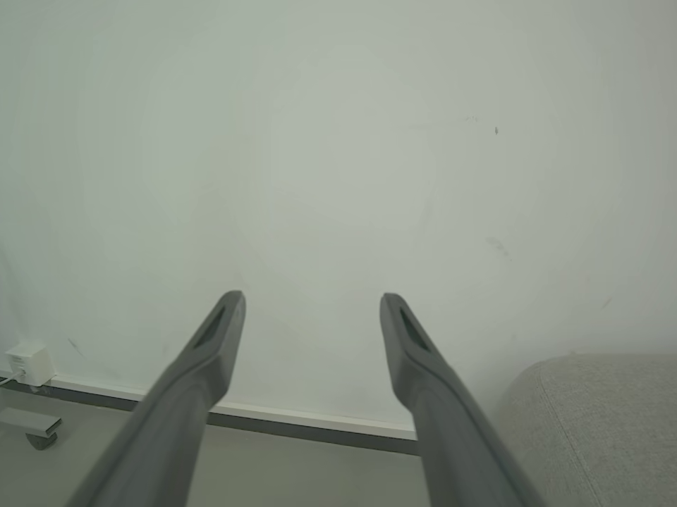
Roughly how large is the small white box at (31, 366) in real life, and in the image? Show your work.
True span ≈ 11.3 cm
Edges: (22, 343), (39, 385)
Span in pixels = √((39 − 22)² + (385 − 343)²) = 45 px
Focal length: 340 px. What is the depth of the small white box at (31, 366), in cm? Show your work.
Depth = focal length × true span / span in pixels = 340 × 11.3 / 45 = 85.4 cm
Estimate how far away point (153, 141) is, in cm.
57.8
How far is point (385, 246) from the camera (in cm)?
54.9
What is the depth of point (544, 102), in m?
0.427
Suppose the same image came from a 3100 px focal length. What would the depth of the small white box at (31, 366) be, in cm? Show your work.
Depth = focal length × true span / span in pixels = 3100 × 11.3 / 45 = 778.4 cm
